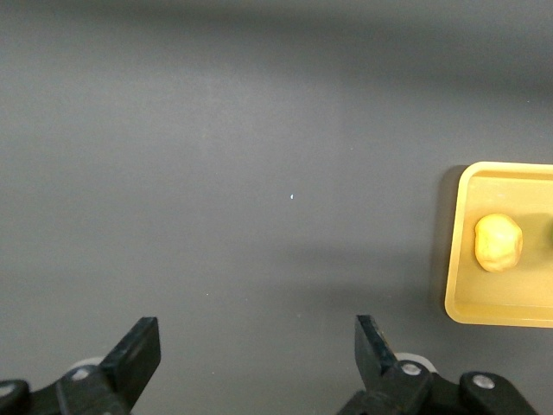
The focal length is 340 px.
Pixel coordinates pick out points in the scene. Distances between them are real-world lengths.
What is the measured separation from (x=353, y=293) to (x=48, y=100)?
59.1cm

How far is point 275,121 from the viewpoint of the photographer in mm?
535

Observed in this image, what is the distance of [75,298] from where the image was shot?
0.575 m

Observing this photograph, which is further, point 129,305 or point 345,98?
point 129,305

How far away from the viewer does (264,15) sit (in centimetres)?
51.5

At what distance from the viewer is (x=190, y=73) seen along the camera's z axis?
0.526 meters

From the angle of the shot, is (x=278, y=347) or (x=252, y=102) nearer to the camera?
(x=252, y=102)

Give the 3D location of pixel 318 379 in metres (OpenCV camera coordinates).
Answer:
(0.070, 0.298, 0.591)

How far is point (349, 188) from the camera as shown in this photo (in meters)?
0.548

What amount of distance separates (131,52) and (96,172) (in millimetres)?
200

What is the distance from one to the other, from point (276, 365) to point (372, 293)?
211mm

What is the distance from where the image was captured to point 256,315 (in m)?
0.577

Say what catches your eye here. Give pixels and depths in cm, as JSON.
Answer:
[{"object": "tray", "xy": [460, 251], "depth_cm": 55.7}]

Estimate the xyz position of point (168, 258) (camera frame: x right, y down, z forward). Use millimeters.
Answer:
(-186, 81, 565)

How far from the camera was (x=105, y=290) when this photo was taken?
1.879ft

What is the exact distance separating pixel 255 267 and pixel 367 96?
0.333 meters

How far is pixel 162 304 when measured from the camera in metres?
0.575
